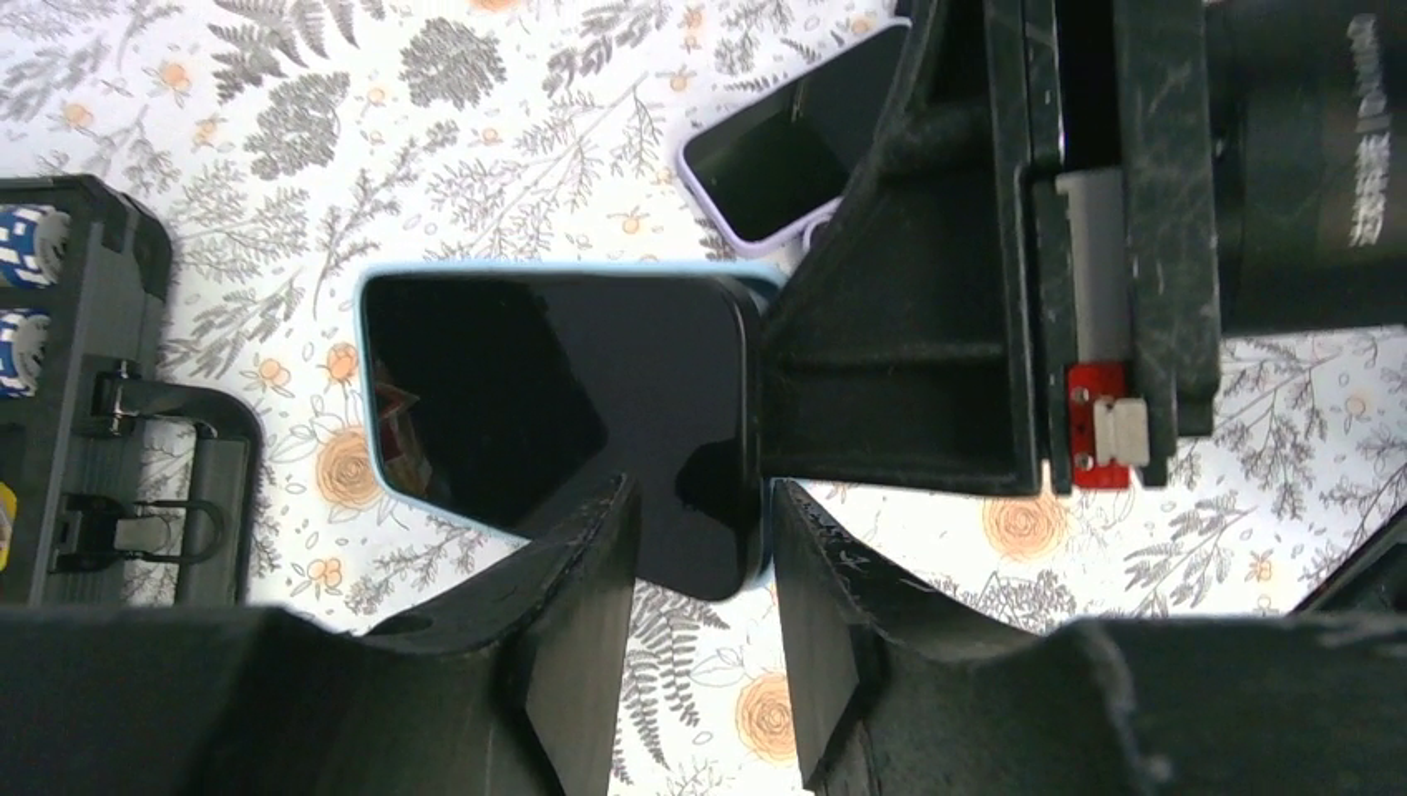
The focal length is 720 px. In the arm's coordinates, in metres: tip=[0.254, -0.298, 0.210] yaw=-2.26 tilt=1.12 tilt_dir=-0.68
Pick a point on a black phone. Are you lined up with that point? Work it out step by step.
Black phone: at (564, 380)
Spot straight below the gripper: (696, 495)
Offset right in the picture ≈ -0.031 m
Offset up in the picture ≈ 0.027 m
Picture right, in the arm's axes = (cos(yaw), sin(yaw)) = (cos(-2.26), sin(-2.26)) = (-0.636, -0.772)
Picture up, in the arm's axes = (-sin(yaw), cos(yaw)) = (0.772, -0.636)
Move = offset right × picture right + offset up × picture up = -0.031 × (-0.636, -0.772) + 0.027 × (0.772, -0.636) = (0.041, 0.007) m
New position = tip + move = (0.254, -0.298) + (0.041, 0.007) = (0.295, -0.291) m
Length of the move = √(0.041² + 0.007²) = 0.042 m
Lined up (within 0.02 m)? 0.042 ≥ 0.02, so no
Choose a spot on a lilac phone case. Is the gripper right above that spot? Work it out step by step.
Lilac phone case: at (725, 231)
Spot straight below the gripper: (696, 495)
Offset right in the picture ≈ 0.007 m
Offset up in the picture ≈ 0.156 m
Picture right, in the arm's axes = (cos(yaw), sin(yaw)) = (cos(-2.26), sin(-2.26)) = (-0.636, -0.772)
Picture up, in the arm's axes = (-sin(yaw), cos(yaw)) = (0.772, -0.636)
Move = offset right × picture right + offset up × picture up = 0.007 × (-0.636, -0.772) + 0.156 × (0.772, -0.636) = (0.116, -0.105) m
New position = tip + move = (0.254, -0.298) + (0.116, -0.105) = (0.370, -0.403) m
Length of the move = √(0.116² + (-0.105)²) = 0.156 m
Lined up (within 0.02 m)? 0.156 ≥ 0.02, so no
